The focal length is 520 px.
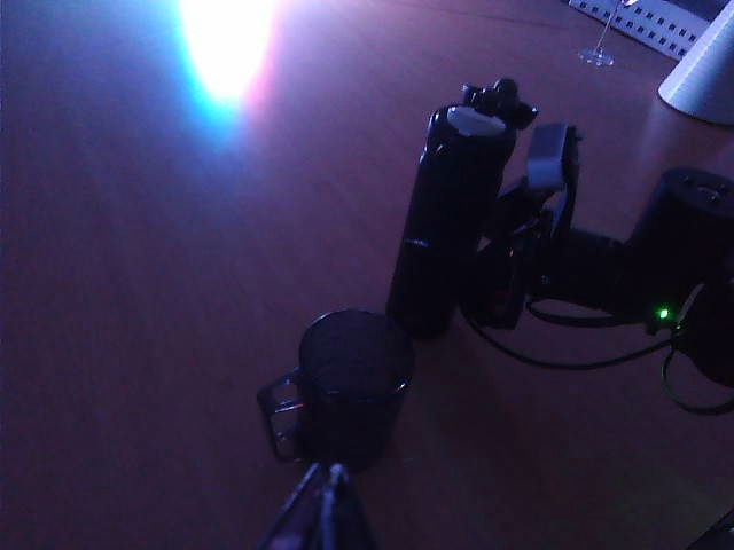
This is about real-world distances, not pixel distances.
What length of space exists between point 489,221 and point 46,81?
26.89 inches

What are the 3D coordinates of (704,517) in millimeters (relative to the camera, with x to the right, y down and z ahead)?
(250, 184, 397)

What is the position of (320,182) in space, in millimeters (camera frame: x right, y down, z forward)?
(-70, -117, 650)

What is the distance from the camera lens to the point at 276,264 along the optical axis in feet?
1.753

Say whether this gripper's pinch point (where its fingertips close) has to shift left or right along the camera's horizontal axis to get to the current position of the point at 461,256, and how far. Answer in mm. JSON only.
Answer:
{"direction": "right", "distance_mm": 77}

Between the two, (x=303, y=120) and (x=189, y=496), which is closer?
(x=189, y=496)

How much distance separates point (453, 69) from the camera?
0.970 meters

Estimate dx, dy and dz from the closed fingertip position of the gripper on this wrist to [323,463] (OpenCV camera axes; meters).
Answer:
(-0.029, 0.098, 0.284)

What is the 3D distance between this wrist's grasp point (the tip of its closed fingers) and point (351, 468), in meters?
0.300

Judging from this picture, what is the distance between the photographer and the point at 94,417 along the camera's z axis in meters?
0.389

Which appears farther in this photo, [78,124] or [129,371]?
[78,124]

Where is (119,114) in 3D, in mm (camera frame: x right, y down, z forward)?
(-343, -217, 699)

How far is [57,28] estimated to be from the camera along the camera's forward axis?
867 mm

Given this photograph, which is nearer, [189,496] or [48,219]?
[189,496]

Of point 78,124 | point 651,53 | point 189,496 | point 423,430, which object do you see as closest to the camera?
point 189,496

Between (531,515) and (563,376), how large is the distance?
0.141 m

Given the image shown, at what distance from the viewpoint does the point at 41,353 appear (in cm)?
42.2

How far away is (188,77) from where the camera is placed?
0.803 meters

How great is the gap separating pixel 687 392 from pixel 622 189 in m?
0.346

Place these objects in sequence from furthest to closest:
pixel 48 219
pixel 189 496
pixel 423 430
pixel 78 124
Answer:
pixel 78 124 > pixel 48 219 > pixel 423 430 > pixel 189 496

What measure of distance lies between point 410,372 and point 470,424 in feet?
0.379

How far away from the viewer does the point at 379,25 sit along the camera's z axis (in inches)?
42.48

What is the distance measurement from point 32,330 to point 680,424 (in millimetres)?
559

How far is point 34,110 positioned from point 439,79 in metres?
0.623

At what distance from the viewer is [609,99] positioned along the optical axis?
965 mm

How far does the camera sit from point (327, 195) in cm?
63.2

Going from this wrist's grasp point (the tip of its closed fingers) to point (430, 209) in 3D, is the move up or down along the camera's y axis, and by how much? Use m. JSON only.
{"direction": "up", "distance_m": 0.090}
